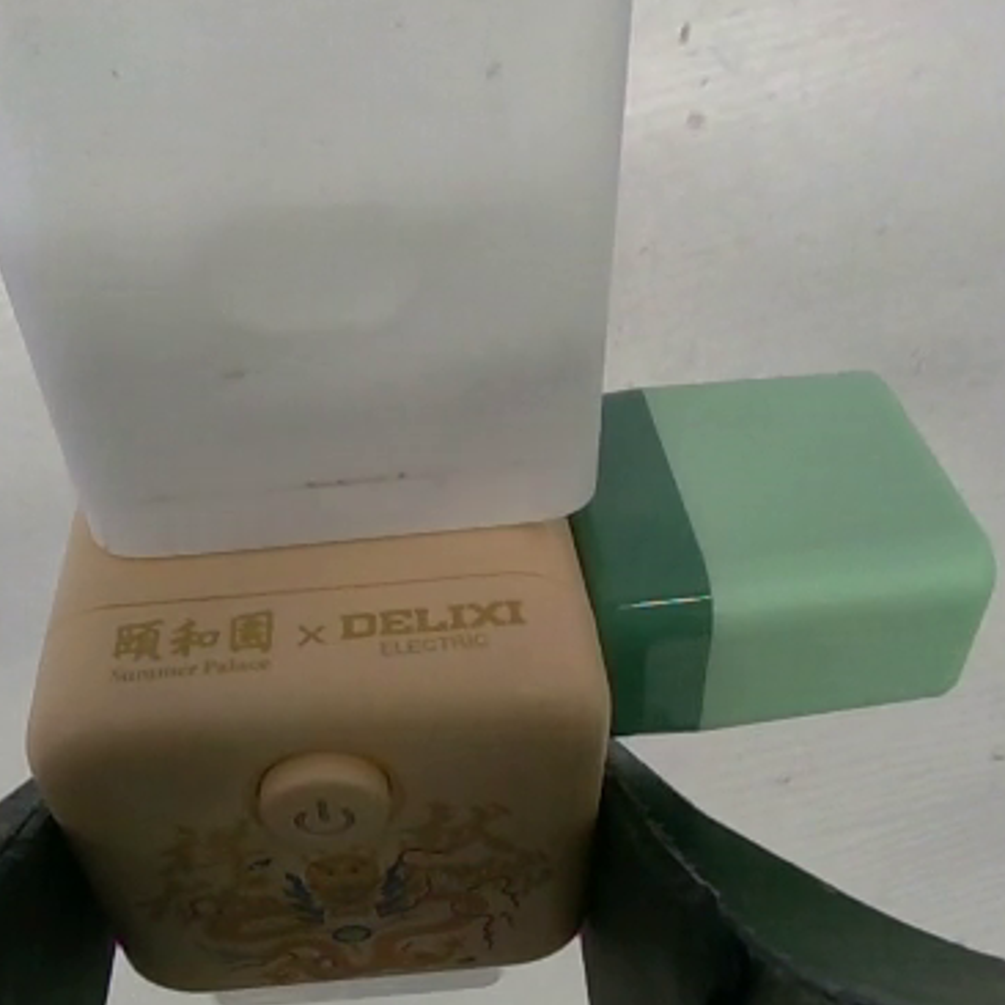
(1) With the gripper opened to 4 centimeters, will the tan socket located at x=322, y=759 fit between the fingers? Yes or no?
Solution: no
